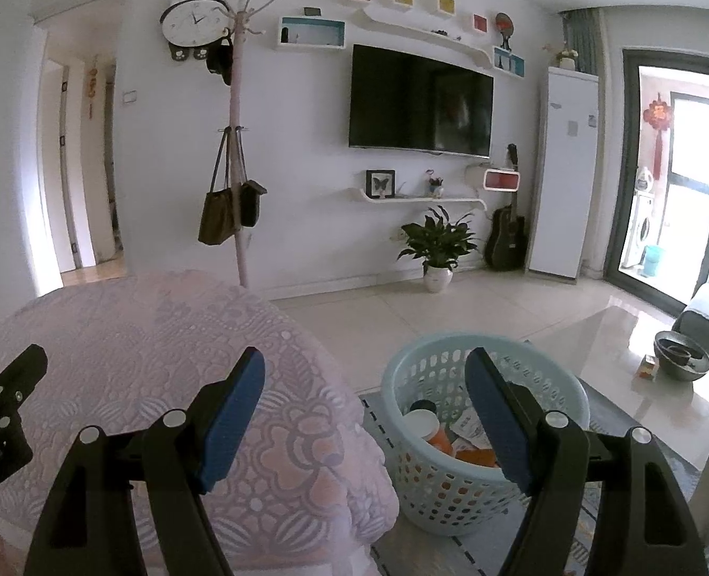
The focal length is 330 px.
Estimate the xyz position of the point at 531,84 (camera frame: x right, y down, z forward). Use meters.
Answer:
(1.432, -1.657, 1.978)

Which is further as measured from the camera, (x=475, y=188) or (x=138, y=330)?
(x=475, y=188)

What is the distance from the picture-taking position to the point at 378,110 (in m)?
1.669

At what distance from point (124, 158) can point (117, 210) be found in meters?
0.284

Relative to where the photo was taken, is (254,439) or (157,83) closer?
(254,439)

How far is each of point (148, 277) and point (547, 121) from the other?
261.6 centimetres

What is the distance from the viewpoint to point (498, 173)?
208.0 centimetres

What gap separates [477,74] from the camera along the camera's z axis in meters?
1.767

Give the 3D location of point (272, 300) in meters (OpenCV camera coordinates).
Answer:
(-0.497, 0.076, 1.938)

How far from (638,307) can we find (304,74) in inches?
112.49

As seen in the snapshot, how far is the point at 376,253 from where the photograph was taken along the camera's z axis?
2078 mm

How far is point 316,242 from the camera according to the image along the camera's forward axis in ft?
6.244

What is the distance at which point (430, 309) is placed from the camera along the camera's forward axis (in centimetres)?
186.6

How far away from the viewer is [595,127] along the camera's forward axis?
1.738 meters

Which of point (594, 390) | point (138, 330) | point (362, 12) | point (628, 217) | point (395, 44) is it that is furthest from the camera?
point (628, 217)

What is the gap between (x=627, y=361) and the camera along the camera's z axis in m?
0.742

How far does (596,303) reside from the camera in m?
1.918

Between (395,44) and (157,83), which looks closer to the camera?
(157,83)

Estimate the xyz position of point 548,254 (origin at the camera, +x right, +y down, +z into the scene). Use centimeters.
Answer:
(157.1, -26.1, 229.5)

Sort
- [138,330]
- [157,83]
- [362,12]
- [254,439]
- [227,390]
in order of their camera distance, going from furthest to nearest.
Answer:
1. [362,12]
2. [157,83]
3. [138,330]
4. [254,439]
5. [227,390]

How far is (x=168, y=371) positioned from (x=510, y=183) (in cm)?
246.1

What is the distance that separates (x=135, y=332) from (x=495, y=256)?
8.184ft

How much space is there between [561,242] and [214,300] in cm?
262.2
